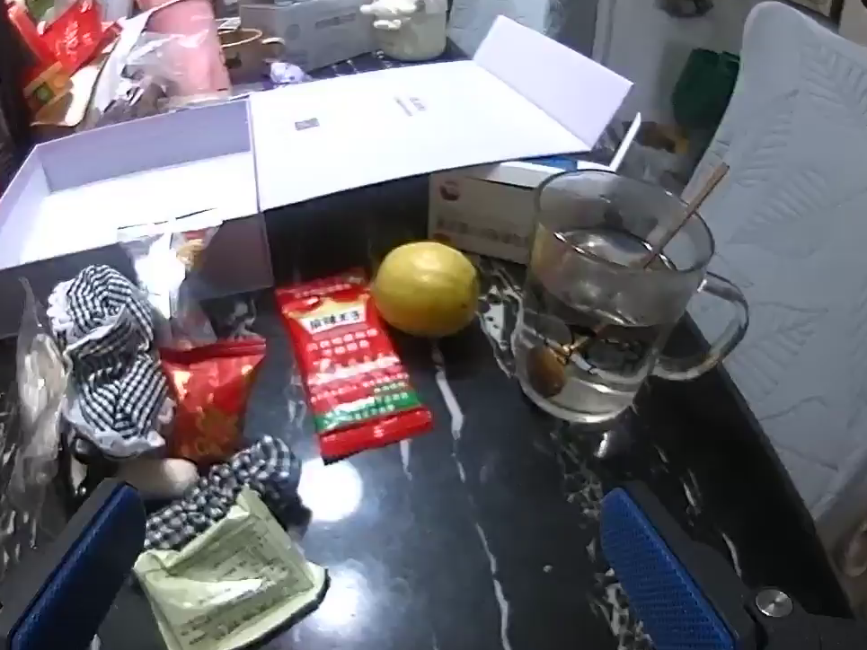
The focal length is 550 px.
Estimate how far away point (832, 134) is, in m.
0.397
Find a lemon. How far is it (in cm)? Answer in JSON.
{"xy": [427, 285], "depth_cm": 29.4}
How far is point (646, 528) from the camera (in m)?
0.088
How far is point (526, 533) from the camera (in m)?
0.234
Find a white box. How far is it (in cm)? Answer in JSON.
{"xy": [437, 130], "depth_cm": 37.7}
